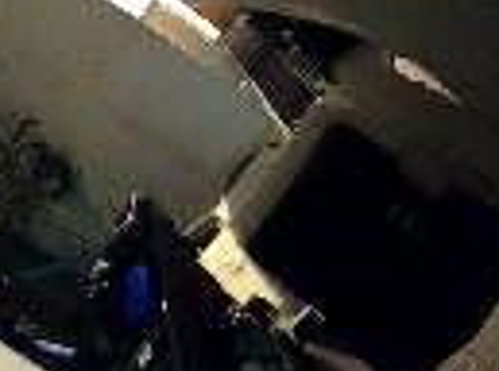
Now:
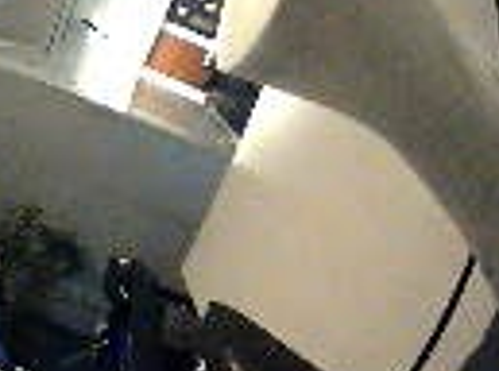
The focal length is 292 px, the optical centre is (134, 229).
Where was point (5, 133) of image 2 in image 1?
[11, 29]
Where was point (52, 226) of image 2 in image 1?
[45, 140]
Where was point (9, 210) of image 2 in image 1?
[0, 117]
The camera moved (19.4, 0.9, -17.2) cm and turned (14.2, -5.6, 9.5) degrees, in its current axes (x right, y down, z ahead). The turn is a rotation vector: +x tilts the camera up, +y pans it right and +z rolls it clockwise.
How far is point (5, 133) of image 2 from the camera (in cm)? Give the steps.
Same point in image 1: (11, 29)
Lens distortion: too large to triangulate
Depth ~ 205.7 cm
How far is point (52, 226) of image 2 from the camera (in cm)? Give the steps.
Same point in image 1: (45, 140)
Lens distortion: too large to triangulate
Depth ~ 234.8 cm
